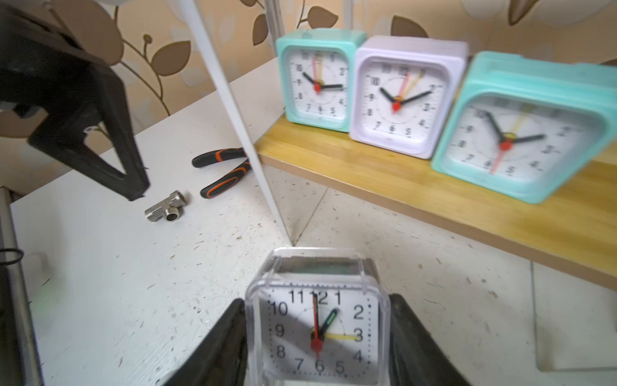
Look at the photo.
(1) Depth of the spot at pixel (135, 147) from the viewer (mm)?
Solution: 145 millimeters
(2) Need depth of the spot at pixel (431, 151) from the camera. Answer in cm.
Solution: 14.1 centimeters
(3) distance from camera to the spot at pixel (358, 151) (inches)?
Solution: 6.6 inches
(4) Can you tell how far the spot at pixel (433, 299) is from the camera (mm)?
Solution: 246 millimeters
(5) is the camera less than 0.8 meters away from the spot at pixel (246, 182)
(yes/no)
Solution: yes
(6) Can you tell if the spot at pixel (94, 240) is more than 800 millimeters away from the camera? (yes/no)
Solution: no
